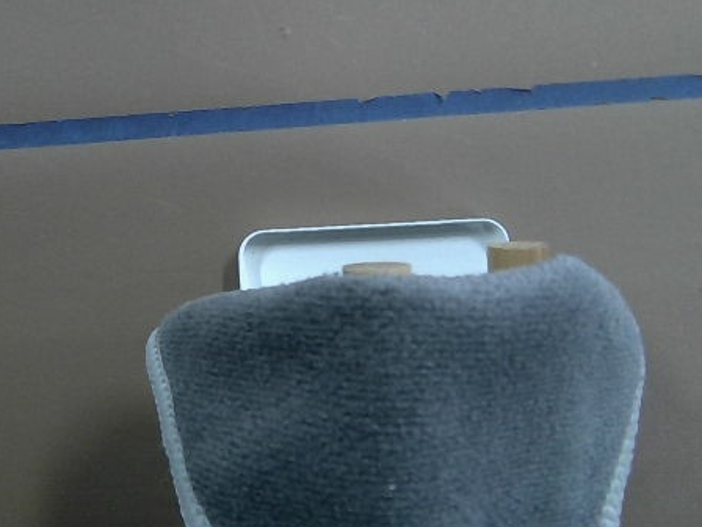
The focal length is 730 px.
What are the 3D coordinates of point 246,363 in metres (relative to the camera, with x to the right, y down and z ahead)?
(-0.025, 0.024, 0.173)

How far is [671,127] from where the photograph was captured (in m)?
0.304

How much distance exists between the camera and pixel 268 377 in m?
0.170

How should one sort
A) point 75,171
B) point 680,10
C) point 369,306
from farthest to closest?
1. point 680,10
2. point 75,171
3. point 369,306

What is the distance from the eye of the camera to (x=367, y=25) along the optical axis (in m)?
0.287

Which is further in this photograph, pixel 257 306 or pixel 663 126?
pixel 663 126

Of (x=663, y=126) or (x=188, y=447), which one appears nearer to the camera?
(x=188, y=447)

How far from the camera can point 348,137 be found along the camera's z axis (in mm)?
289

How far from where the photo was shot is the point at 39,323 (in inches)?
11.07

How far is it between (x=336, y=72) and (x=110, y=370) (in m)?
0.149

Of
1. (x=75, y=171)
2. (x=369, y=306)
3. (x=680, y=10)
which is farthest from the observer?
(x=680, y=10)

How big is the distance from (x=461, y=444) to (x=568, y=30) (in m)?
0.194

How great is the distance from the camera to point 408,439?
0.165 meters

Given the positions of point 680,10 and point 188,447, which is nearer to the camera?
point 188,447

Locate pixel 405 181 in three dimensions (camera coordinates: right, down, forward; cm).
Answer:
(2.1, -3.3, 29.3)

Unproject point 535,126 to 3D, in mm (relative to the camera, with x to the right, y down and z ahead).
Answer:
(74, -55, 298)

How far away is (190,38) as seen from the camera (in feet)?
0.918

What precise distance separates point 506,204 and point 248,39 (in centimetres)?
12.2

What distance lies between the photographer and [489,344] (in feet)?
0.558

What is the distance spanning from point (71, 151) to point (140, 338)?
0.078 metres

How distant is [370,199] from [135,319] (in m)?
0.105

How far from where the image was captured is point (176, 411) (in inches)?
7.25

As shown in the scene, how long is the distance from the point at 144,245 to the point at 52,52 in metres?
0.083
